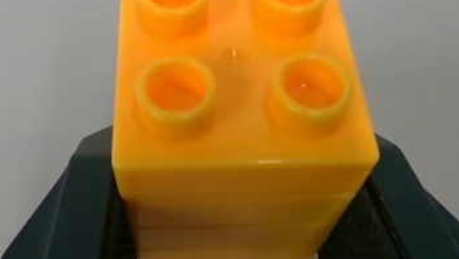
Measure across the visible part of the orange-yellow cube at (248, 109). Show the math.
True size ~ 3.3 cm
Edges: (115, 111), (367, 109)
Size in the image = sqrt((367 - 115)**2 + (111 - 109)**2) = 252 px
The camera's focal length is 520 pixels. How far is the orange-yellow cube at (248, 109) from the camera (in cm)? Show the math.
Depth = focal length * true size / size in the image = 520 * 3.3 / 252 = 6.8 cm
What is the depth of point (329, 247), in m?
0.080
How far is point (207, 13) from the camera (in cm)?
7.5
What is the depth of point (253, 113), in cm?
6.6
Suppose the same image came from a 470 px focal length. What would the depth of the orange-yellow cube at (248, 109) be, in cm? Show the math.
Depth = focal length * true size / size in the image = 470 * 3.3 / 252 = 6.2 cm
